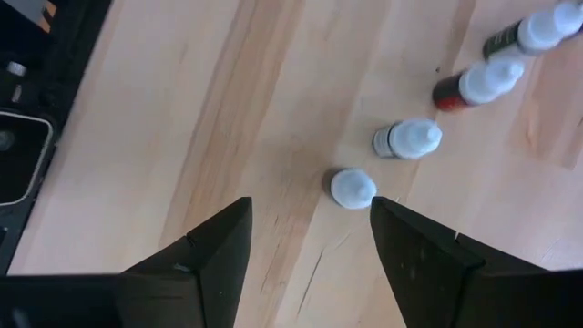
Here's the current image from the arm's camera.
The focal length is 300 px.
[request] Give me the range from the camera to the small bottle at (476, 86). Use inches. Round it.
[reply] 5 inches.
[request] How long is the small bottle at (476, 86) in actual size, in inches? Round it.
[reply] 2 inches.
